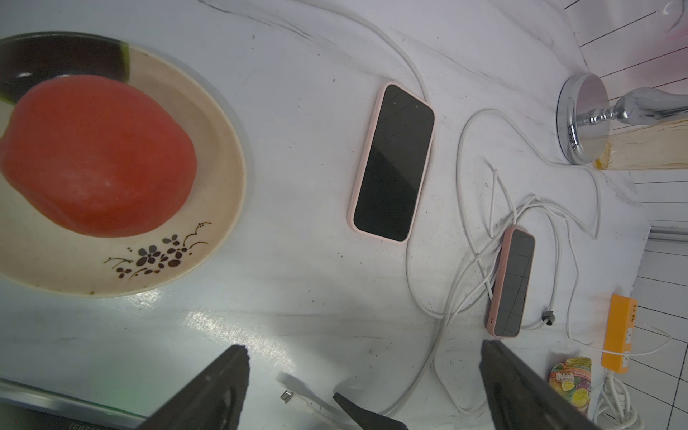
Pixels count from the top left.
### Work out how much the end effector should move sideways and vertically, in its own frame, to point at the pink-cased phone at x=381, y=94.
Right by 2.8 centimetres / up by 8.0 centimetres.

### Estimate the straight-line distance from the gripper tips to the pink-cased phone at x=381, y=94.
About 21.9 centimetres.

